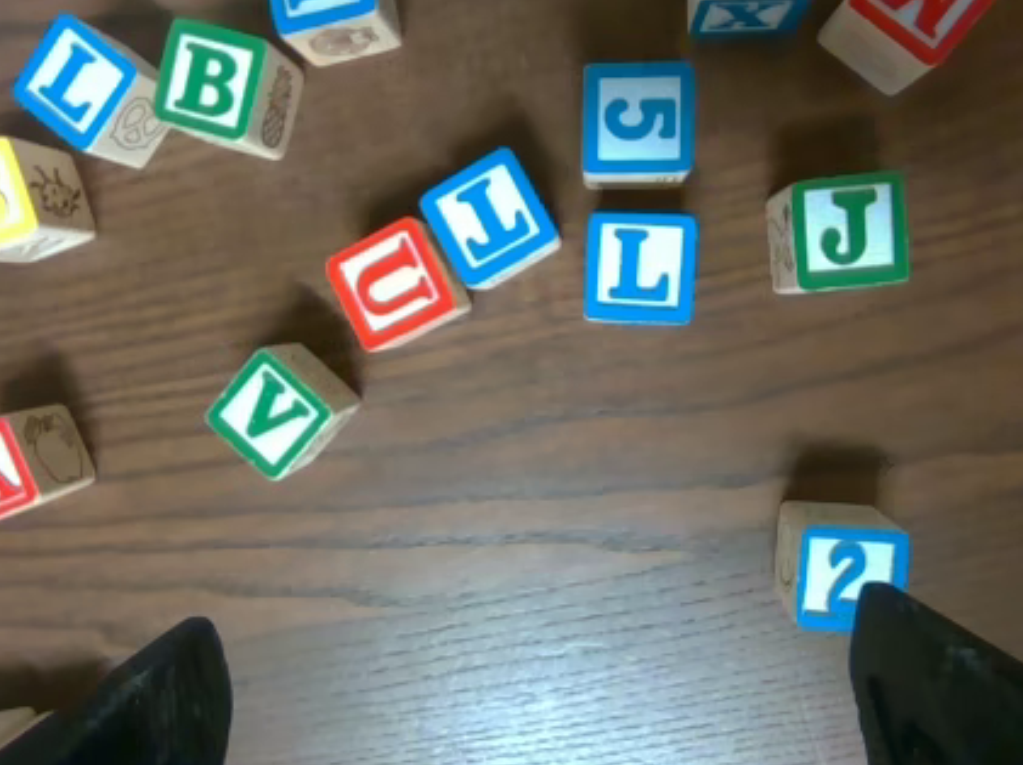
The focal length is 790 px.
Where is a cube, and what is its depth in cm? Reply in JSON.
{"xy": [834, 217], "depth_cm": 21.2}
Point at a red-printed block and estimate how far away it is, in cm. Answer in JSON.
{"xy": [397, 290], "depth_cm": 22.7}
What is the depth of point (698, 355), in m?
0.25
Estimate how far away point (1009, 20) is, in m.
0.23
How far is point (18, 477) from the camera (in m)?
0.24
